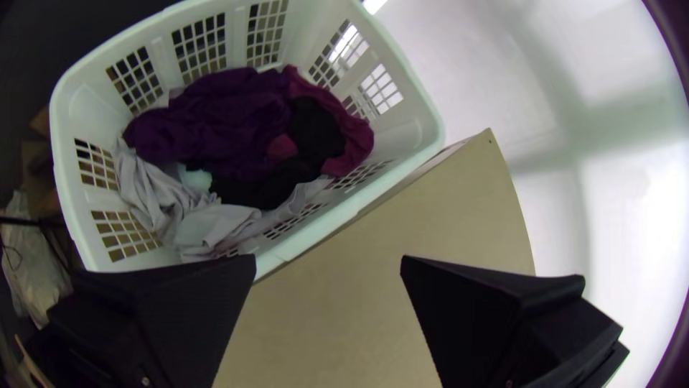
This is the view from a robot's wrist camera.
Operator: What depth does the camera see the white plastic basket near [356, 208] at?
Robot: about 29.7 cm
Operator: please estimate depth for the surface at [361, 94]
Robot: about 47.1 cm
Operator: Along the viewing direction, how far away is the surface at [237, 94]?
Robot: about 45.4 cm
